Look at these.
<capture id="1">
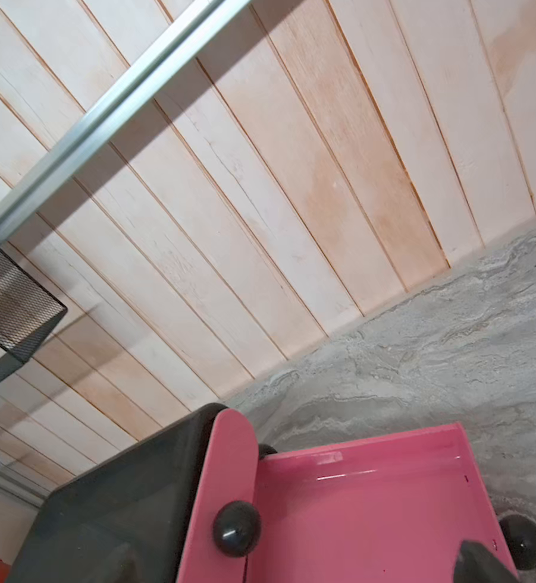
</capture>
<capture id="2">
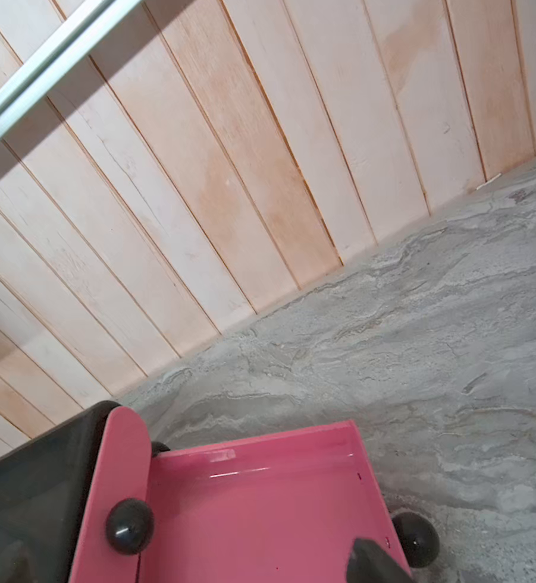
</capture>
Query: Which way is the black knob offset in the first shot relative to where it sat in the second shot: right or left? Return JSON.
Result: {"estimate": "right"}
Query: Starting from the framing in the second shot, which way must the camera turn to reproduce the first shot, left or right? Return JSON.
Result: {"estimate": "left"}
